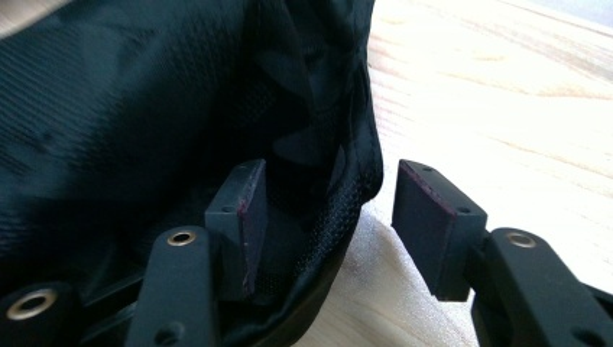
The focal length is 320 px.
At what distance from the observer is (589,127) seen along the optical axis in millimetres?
135

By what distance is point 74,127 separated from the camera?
0.245 ft

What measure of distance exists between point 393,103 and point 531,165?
0.063 m

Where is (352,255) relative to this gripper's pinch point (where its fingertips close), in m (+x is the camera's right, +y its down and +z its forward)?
(0.009, 0.025, 0.009)

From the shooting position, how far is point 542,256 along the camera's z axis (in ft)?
0.200

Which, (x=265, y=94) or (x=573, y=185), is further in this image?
(x=573, y=185)

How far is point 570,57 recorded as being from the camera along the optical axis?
153 mm

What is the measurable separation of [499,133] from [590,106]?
4.4cm

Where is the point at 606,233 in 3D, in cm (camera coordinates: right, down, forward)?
(11.0, 2.2, 11.4)

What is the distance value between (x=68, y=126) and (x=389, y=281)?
0.358 ft

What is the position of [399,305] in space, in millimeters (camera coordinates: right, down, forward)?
(33, 47, 111)

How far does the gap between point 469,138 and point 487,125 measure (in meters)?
0.012

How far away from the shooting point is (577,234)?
0.115 m

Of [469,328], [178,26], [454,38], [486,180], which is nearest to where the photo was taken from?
[178,26]

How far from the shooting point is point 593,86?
145mm

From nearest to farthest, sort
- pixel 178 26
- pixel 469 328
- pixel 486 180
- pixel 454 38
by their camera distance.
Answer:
pixel 178 26 < pixel 469 328 < pixel 486 180 < pixel 454 38

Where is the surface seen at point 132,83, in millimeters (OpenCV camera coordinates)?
(-42, -22, 76)

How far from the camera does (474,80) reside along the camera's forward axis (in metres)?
0.153

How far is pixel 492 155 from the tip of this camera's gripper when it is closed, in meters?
0.075

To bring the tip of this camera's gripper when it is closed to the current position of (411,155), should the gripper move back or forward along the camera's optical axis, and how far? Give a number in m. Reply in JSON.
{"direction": "forward", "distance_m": 0.025}

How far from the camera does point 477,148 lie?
13.6 centimetres

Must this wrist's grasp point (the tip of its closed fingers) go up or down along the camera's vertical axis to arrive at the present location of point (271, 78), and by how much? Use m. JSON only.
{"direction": "up", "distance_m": 0.034}

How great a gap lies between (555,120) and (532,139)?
0.052ft

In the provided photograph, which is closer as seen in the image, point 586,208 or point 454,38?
point 586,208

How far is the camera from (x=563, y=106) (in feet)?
0.464

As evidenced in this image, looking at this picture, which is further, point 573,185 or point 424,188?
point 573,185

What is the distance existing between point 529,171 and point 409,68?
0.073 meters
